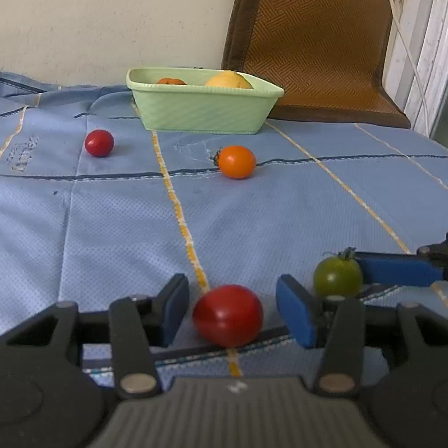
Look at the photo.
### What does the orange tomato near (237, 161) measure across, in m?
0.031 m

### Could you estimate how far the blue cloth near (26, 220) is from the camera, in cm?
18.4 cm

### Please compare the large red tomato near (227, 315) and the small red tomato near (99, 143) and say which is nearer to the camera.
the large red tomato

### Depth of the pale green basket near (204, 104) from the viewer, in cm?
32.4 cm

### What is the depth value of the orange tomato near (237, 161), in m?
0.262 m

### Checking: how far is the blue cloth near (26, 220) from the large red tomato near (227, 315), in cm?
14.5 cm

